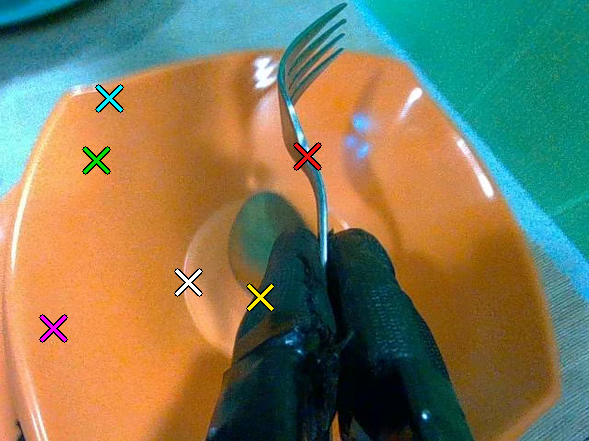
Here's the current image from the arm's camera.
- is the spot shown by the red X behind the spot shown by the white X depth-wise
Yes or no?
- No
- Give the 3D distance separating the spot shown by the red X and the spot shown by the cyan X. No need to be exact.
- About 9 cm
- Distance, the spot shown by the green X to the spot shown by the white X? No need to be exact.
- About 7 cm
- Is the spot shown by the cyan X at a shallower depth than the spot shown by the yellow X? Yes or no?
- No
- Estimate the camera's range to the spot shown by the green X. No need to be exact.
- About 14 cm
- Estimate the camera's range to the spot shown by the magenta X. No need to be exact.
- About 12 cm
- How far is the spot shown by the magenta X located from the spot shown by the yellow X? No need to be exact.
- About 9 cm
